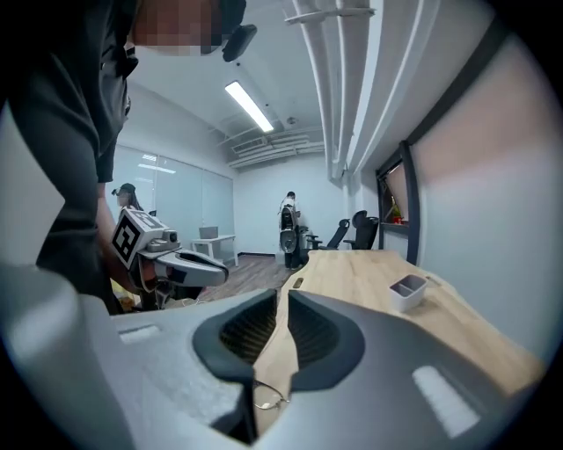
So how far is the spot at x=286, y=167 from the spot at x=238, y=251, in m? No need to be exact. 2.9 m
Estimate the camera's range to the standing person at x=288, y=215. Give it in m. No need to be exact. 2.5 m
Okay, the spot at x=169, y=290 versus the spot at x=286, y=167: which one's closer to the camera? the spot at x=169, y=290
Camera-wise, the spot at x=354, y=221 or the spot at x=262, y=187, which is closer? the spot at x=354, y=221
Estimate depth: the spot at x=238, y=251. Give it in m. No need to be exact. 4.0 m
